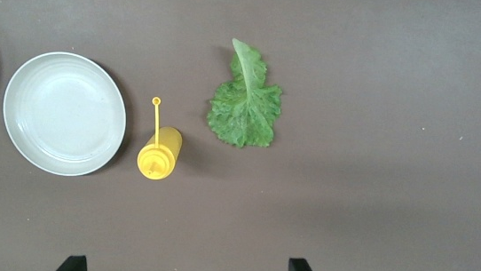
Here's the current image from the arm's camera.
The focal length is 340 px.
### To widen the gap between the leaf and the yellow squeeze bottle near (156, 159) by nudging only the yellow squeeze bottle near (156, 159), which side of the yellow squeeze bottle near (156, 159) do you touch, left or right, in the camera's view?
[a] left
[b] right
b

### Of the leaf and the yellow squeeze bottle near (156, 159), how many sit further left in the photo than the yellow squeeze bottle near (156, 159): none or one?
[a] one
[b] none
b

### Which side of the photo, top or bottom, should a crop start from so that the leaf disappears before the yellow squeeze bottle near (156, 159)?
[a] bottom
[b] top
b

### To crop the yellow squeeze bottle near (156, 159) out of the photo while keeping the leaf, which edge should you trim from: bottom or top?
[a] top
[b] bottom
b

